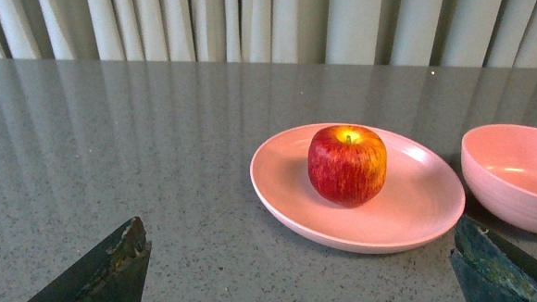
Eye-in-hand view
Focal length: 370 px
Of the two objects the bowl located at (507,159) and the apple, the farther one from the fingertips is the bowl.
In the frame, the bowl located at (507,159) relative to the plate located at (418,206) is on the right.
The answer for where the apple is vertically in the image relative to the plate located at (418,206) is up.
